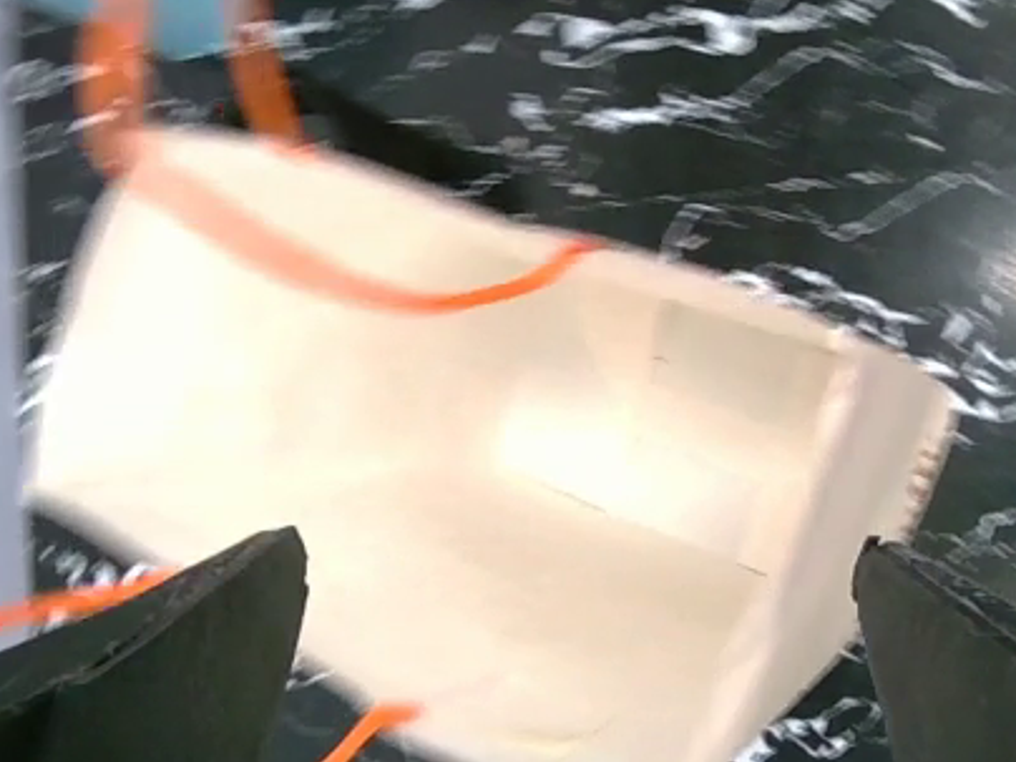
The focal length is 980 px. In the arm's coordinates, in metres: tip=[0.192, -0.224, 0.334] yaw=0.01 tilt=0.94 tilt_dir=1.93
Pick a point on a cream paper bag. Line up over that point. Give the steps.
Cream paper bag: at (582, 486)
Going straight down, the gripper lands at: (888, 477)
Gap right in the picture ~ -0.153 m
Gap up in the picture ~ -0.009 m
Picture right, in the arm's axes = (cos(yaw), sin(yaw)) = (cos(0.01), sin(0.01)) = (1.000, 0.010)
Picture up, in the arm's axes = (-sin(yaw), cos(yaw)) = (-0.010, 1.000)
Move = gap right * picture right + gap up * picture up = -0.153 * (1.000, 0.010) + (-0.009) * (-0.010, 1.000) = (-0.153, -0.011) m
Goal = tip + move = (0.192, -0.224) + (-0.153, -0.011) = (0.039, -0.235) m
Distance to move = sqrt((-0.153)**2 + (-0.011)**2) = 0.153 m
Lined up to begin with (within 0.02 m)? 0.153 >= 0.02, so no
